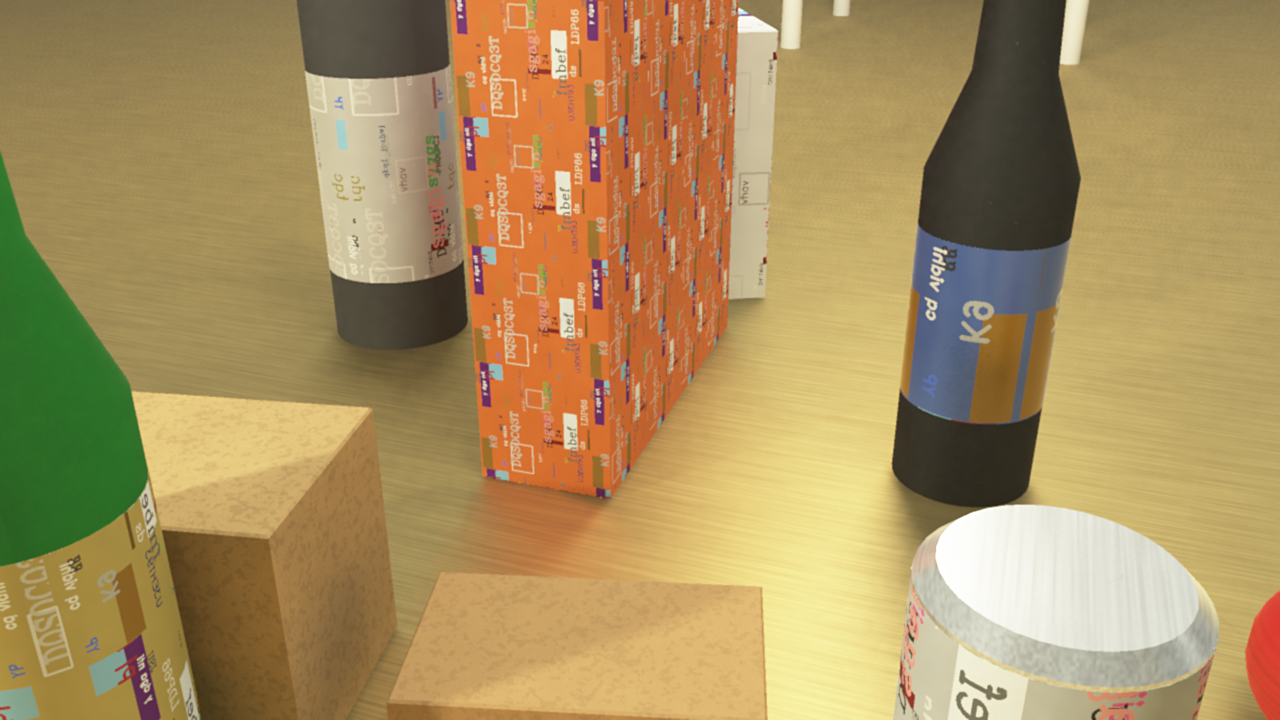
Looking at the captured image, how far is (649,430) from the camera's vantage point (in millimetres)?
519

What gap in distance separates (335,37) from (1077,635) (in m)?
0.477

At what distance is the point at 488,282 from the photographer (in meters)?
0.451

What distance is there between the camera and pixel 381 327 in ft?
2.016

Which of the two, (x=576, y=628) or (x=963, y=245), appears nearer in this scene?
(x=576, y=628)

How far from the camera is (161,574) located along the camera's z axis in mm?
272

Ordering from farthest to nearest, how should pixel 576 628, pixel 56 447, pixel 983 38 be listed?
1. pixel 983 38
2. pixel 576 628
3. pixel 56 447

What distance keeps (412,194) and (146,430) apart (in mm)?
268

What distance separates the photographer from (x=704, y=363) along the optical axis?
60.3 centimetres

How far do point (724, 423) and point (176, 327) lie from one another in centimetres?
33.7

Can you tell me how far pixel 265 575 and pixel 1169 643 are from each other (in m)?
0.221

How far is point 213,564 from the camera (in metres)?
0.298

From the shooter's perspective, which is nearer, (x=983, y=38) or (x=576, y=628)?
(x=576, y=628)

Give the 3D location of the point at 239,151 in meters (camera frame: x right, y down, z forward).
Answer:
(-0.377, -0.196, 1.037)

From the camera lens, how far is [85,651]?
0.827 ft

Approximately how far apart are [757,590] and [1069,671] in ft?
0.576

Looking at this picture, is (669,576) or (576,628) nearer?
(576,628)

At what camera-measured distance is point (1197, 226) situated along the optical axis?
82.6cm

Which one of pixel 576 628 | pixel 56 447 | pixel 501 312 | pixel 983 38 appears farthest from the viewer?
pixel 501 312

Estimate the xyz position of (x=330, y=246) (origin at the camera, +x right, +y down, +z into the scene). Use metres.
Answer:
(-0.172, -0.063, 0.612)

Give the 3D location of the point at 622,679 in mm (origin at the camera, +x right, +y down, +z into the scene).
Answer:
(-5, 91, 313)

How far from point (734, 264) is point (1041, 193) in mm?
282

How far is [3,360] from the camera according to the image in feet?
0.747
